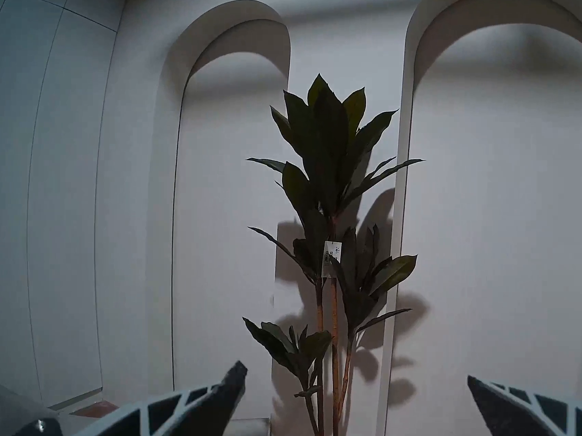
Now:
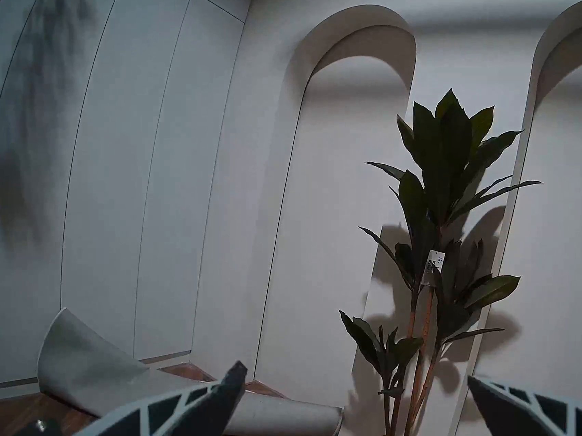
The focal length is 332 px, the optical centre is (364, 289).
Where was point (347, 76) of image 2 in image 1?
[225, 74]
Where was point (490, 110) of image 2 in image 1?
[361, 92]
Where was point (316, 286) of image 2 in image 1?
[222, 297]
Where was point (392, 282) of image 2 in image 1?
[296, 280]
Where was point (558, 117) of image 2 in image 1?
[439, 94]
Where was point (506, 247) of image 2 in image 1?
[403, 228]
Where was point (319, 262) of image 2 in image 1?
[221, 271]
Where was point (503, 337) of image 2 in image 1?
[414, 316]
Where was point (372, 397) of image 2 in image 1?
[293, 400]
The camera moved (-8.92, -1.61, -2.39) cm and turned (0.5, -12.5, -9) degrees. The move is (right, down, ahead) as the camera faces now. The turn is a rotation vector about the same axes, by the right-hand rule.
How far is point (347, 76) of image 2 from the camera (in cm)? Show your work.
In image 1: (225, 74)
Lens distortion: too large to triangulate
Depth by eye ≈ 174.5 cm
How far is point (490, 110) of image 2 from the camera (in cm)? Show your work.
In image 1: (361, 92)
Lens distortion: too large to triangulate
Depth by eye ≈ 90.4 cm
